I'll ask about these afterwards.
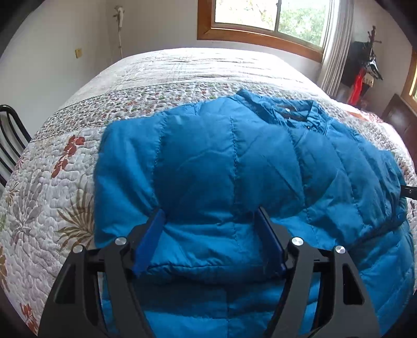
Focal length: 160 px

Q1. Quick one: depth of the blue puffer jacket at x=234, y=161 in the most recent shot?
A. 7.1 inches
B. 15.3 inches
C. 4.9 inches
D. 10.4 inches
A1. C. 4.9 inches

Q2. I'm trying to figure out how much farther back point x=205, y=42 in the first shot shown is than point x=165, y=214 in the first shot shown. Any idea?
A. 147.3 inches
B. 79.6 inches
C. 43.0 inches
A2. C. 43.0 inches

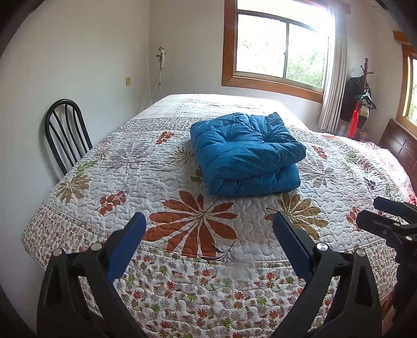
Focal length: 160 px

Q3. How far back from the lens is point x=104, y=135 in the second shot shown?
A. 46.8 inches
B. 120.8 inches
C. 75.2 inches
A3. A. 46.8 inches

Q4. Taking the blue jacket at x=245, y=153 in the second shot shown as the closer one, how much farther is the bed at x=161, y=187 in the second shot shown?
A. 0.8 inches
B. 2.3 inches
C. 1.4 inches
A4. B. 2.3 inches

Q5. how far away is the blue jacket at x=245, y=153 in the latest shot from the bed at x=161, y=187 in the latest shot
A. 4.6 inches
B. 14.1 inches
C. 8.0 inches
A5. C. 8.0 inches

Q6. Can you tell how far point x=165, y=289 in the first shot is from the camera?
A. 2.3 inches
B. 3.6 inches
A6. B. 3.6 inches

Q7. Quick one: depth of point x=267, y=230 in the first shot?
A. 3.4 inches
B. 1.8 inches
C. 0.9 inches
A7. A. 3.4 inches

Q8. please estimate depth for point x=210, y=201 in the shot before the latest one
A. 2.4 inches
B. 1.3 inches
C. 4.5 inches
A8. C. 4.5 inches

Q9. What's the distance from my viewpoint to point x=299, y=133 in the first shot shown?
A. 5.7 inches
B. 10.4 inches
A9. A. 5.7 inches

